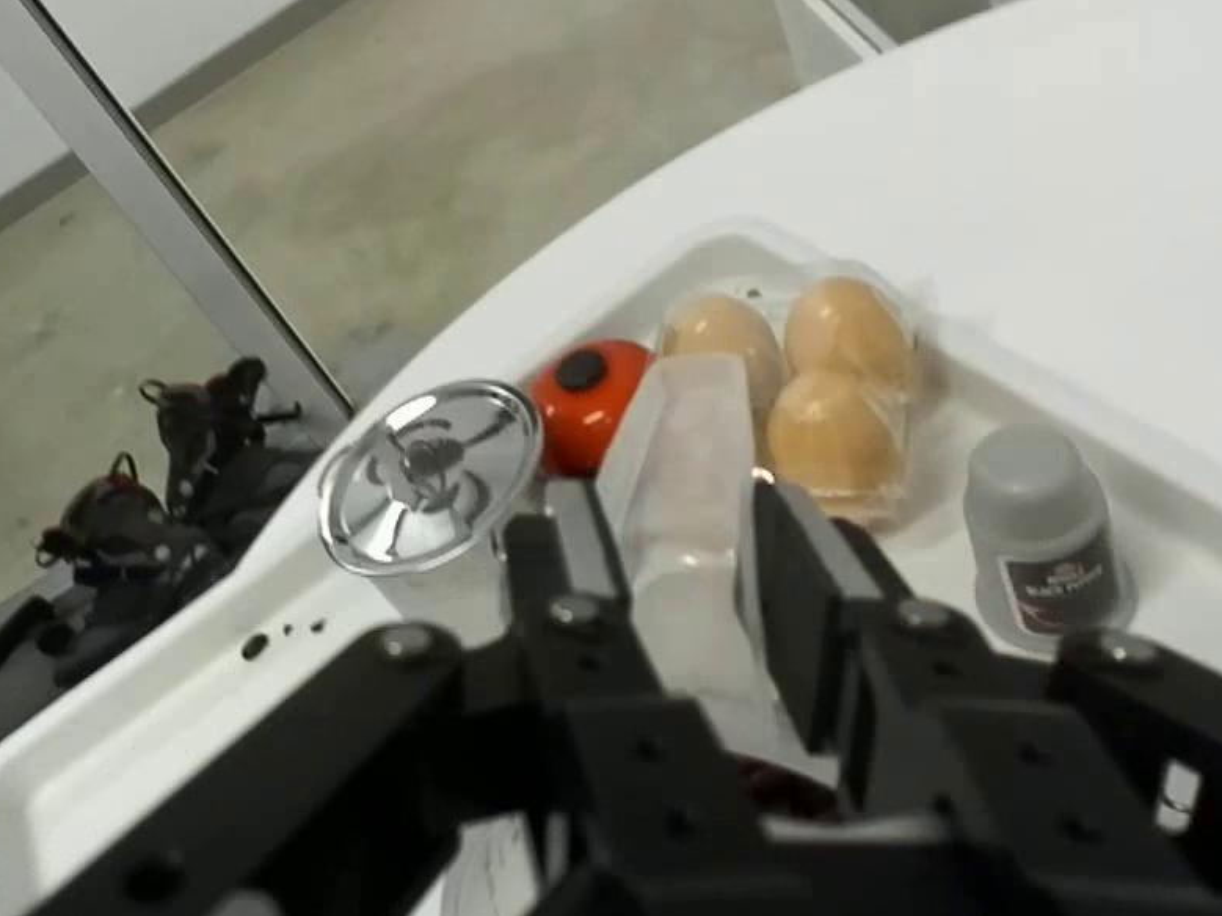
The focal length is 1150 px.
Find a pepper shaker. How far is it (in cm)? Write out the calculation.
Pixel: (1042, 529)
Endpoints: (971, 545), (1107, 514)
Span in pixels = sqrt((1107 - 971)^2 + (545 - 514)^2) = 139 px
Actual span ≈ 3.9 cm
Depth = focal length * actual span / span in pixels = 1150 * 3.9 / 139 = 32.3 cm
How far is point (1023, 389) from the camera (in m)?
0.393
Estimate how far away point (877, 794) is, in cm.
12.0
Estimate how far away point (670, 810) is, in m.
0.092
